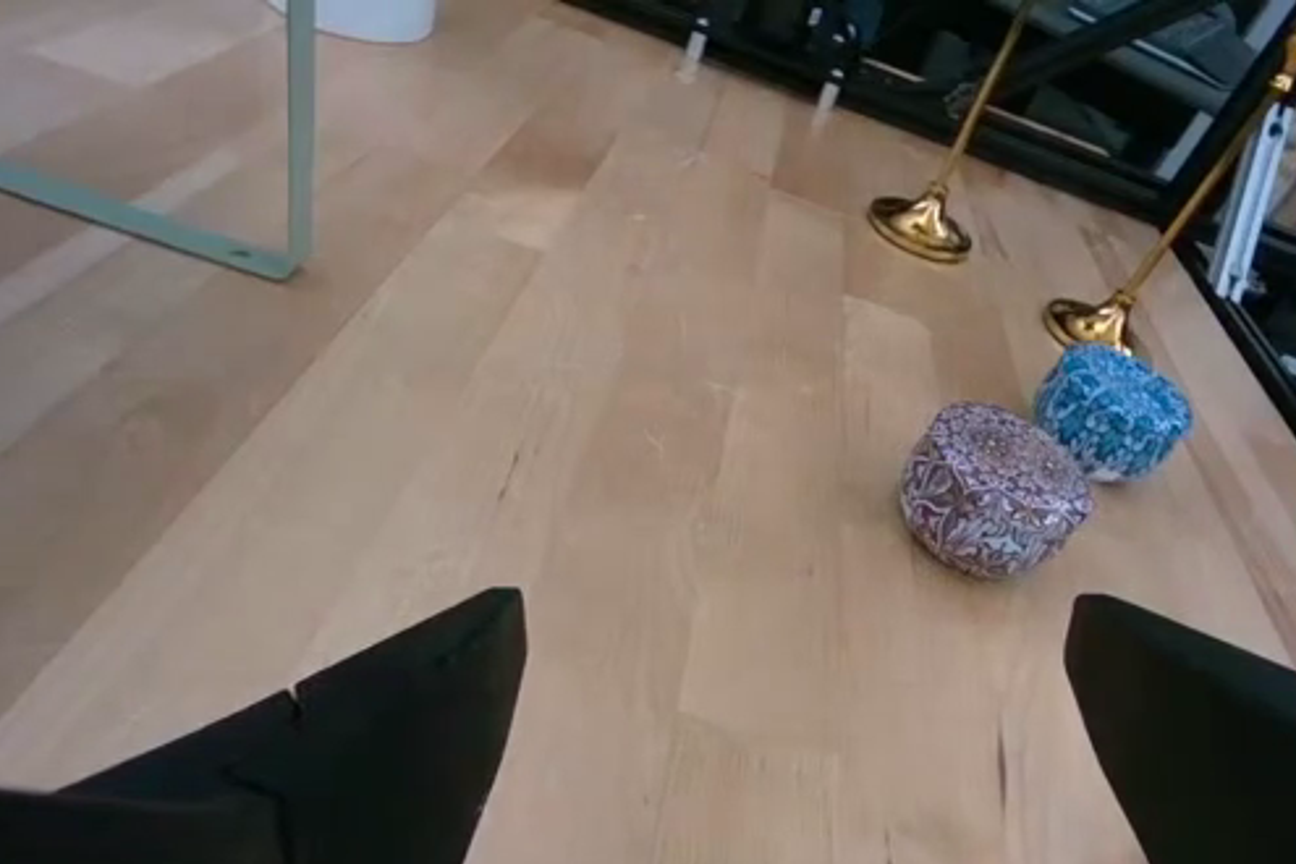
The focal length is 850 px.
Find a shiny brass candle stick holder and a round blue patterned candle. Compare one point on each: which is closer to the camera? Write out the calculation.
Shiny brass candle stick holder: at (912, 223), depth ~ 51.8 cm
Round blue patterned candle: at (1111, 407), depth ~ 36.6 cm
Depths: 36.6 < 51.8
Answer: round blue patterned candle
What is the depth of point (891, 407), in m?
0.377
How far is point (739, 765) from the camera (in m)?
0.225
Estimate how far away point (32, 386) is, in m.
0.241
